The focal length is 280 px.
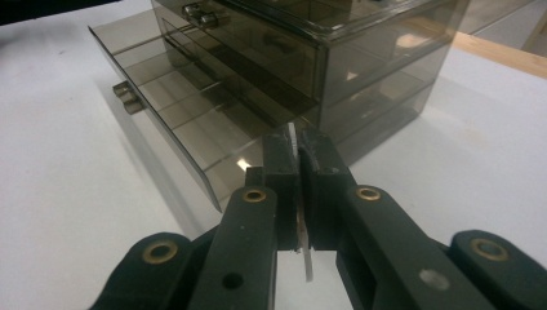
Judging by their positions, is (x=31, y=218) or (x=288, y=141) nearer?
(x=288, y=141)

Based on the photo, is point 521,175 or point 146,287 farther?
point 521,175

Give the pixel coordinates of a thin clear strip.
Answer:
(303,238)

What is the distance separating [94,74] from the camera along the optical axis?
0.32 metres

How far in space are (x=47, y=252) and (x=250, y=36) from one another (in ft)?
0.58

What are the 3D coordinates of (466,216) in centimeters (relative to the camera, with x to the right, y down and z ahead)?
(12.3, 3.9, 17.7)

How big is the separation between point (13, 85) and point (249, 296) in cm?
38.9

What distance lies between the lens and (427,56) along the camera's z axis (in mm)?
186

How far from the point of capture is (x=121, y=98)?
0.20m

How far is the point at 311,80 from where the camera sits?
0.451 ft

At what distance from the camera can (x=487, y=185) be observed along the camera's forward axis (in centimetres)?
19.4

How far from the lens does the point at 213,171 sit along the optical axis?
4.96 inches

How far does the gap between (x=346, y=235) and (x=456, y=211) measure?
0.477 feet

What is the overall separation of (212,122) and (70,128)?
129 millimetres

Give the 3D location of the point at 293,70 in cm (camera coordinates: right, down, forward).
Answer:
(1.1, -4.4, 14.6)

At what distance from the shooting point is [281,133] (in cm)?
10.2

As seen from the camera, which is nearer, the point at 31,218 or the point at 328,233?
the point at 328,233

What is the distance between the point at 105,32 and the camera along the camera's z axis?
0.26 metres
